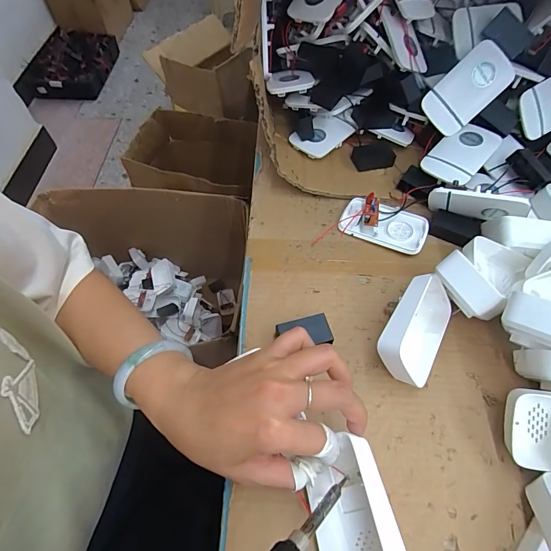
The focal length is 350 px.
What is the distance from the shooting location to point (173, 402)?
25.0 centimetres

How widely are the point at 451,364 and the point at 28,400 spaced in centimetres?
33.4

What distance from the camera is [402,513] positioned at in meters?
0.26

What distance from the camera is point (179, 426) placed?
0.24 meters

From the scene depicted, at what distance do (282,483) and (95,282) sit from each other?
0.771 ft

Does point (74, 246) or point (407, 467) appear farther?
point (74, 246)

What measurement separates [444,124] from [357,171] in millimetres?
114

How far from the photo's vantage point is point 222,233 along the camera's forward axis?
106.5 cm

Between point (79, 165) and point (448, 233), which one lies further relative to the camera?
point (79, 165)

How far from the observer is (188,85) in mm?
1390

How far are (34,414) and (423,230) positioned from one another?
39.1cm

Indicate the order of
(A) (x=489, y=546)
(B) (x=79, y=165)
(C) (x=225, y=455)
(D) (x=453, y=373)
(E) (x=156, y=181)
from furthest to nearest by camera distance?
(B) (x=79, y=165) > (E) (x=156, y=181) > (D) (x=453, y=373) > (A) (x=489, y=546) > (C) (x=225, y=455)

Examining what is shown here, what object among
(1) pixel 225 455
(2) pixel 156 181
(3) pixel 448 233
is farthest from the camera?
(2) pixel 156 181

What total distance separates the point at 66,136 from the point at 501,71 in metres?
1.86

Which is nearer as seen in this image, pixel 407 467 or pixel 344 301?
pixel 407 467

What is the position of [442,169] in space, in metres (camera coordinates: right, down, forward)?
(0.194, -0.122, 0.410)

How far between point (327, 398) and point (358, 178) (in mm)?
313

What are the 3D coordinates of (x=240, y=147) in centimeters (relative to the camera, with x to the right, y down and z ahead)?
(-11.9, -43.6, 121.9)

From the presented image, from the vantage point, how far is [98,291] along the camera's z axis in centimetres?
32.3

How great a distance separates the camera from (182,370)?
266 mm

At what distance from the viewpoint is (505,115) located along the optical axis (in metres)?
0.43

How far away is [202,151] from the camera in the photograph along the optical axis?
129.2cm

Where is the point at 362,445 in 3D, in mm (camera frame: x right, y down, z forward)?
(62, 121, 248)
